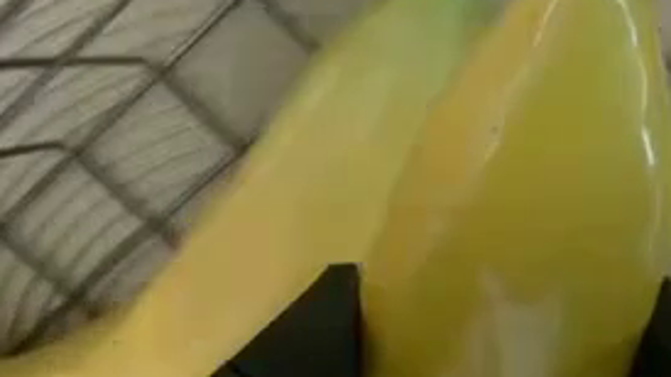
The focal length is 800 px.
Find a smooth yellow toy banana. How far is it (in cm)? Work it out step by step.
Position in the image: (520, 250)
Opposite edges: (385, 225), (640, 332)
Apparent size = √((640 - 385)² + (332 - 225)²) = 277 px
True size ≈ 3.1 cm
Distance = focal length × true size / apparent size = 800 × 3.1 / 277 = 9.0 cm
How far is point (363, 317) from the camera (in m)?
0.093
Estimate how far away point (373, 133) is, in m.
0.149
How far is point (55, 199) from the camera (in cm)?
18.7
